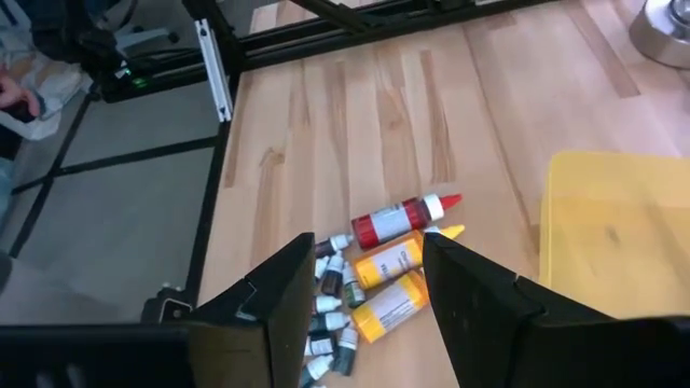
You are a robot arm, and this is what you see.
Question: how far do I still have to push forward to be even with the red bottle located at (395, 223)
Measure in centimetres.
Answer: 23.3 cm

Question: Could you work out how far sideways the hand must move to line up with the red bottle located at (395, 223), in centimetres?
Answer: right 4.3 cm

